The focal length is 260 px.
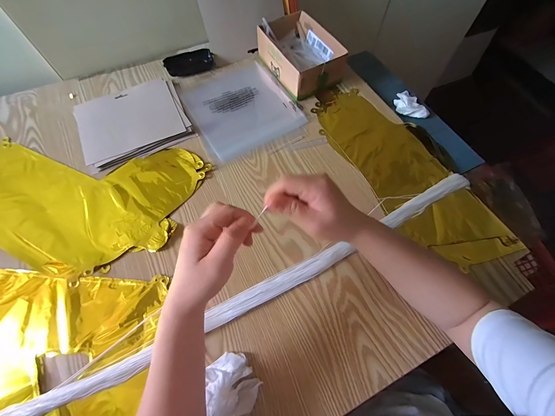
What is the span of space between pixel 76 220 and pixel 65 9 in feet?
1.394

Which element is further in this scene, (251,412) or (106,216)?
(106,216)

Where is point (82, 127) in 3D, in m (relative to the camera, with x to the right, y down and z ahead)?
(-0.394, -0.162, 0.522)

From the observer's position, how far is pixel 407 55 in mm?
1299

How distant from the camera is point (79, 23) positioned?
537mm

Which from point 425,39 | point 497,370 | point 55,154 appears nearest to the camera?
point 497,370

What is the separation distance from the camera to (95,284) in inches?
15.41

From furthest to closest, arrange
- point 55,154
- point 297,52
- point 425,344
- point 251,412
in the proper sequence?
point 297,52
point 55,154
point 425,344
point 251,412

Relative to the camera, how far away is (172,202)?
461 mm

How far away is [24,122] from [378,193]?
737 mm

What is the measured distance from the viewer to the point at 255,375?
34.5cm

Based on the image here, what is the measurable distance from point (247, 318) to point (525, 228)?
828mm

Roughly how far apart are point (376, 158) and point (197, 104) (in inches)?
15.49

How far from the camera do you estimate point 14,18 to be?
0.482 metres

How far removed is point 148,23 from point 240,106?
0.962ft

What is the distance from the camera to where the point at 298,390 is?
33.9 cm

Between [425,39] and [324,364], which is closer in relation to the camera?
[324,364]

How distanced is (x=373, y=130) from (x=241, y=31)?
39.3 centimetres

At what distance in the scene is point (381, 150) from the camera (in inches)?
19.92

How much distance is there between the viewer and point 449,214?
1.474ft

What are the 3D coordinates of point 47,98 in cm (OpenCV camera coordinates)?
(-50.8, -24.1, 57.1)

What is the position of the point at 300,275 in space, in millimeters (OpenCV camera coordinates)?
(35, 103, 398)
